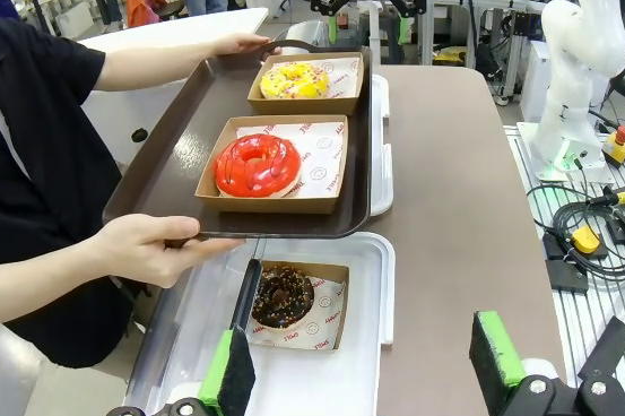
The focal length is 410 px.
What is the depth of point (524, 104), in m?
2.193
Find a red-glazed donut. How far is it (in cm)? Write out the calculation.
Pixel: (259, 166)
Edge pixels: (215, 166), (300, 166)
Apparent size = 300 − 215 = 85 px
True size ≈ 9.3 cm
Distance = focal length × true size / apparent size = 410 × 9.3 / 85 = 44.9 cm
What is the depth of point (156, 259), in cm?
37.3
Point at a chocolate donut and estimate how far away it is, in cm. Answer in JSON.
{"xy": [286, 296], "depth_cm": 54.7}
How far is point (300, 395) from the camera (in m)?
0.472
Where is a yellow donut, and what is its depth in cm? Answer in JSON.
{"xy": [298, 79], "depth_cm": 52.2}
